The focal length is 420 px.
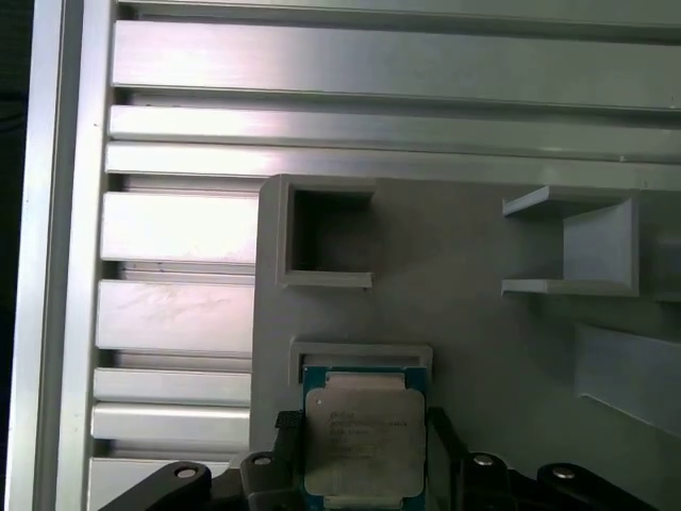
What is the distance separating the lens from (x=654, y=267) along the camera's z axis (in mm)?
186

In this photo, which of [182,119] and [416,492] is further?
[182,119]

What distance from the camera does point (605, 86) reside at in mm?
195

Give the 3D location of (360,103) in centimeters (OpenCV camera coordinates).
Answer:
(1.0, -7.2, 19.5)

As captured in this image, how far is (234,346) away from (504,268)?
0.410ft

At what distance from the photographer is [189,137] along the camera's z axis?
193mm

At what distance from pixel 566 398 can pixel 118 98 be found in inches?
9.62

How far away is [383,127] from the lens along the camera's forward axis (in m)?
0.194

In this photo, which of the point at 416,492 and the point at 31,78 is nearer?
the point at 416,492

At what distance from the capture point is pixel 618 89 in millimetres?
195

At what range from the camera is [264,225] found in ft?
0.610

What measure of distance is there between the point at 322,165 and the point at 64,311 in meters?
0.135

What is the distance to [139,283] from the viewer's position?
0.191 metres

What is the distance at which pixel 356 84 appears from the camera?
193 millimetres

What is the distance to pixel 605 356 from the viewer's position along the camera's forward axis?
16.7 cm

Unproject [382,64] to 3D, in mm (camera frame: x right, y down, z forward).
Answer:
(20, -90, 194)

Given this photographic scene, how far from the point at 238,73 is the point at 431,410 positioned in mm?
166

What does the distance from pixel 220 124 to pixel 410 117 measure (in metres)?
0.087

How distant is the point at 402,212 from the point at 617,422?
133 mm

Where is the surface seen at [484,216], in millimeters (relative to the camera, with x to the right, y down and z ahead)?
(65, -19, 186)
